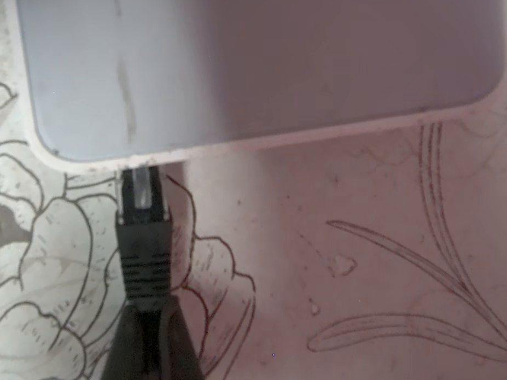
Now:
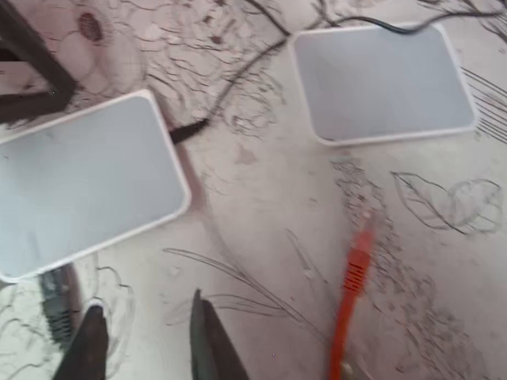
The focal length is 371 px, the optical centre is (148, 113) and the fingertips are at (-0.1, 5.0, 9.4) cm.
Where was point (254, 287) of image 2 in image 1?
[477, 309]
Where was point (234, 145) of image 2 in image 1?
out of view
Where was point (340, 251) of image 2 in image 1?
out of view
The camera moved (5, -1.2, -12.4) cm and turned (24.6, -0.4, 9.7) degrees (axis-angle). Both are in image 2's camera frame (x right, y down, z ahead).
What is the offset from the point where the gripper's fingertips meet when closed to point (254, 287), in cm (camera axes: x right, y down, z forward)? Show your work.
Match in image 1: (477, 309)
Lens distortion: small
With the camera's turn undone = (477, 309) rotated by (-24.6, 0.4, -9.7) degrees = (667, 497)
Disparity in x = 667 - 254 = 413 px
Pixels from centre = 667 - 148 = 519 px
Depth = (focal length · move right - pixels from centre · move ahead) / disparity = (371 · 5 - 519 · (-12.4)) / 413 = (1855 - (-6435.6)) / 413 = 8290.6 / 413 = 20.1 cm
Right of the camera ≈ 5.8 cm
Down from the camera ≈ 8.9 cm
From the fingertips = (right, down, depth) - fingertips = (5.8, 8.9, 20.1) - (-0.1, 5.0, 9.4) = (5.9, 3.9, 10.7) cm
Between the fingers? no
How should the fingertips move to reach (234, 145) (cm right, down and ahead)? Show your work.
Match in image 1: out of view, so can't triangulate
Estimated depth ≈ 22.7 cm
Right of the camera ≈ 5.3 cm
Down from the camera ≈ 1.8 cm
From the fingertips = (right, down, depth) - fingertips = (5.3, 1.8, 22.7) - (-0.1, 5.0, 9.4) = (5.4, -3.2, 13.3) cm
Between the fingers? no
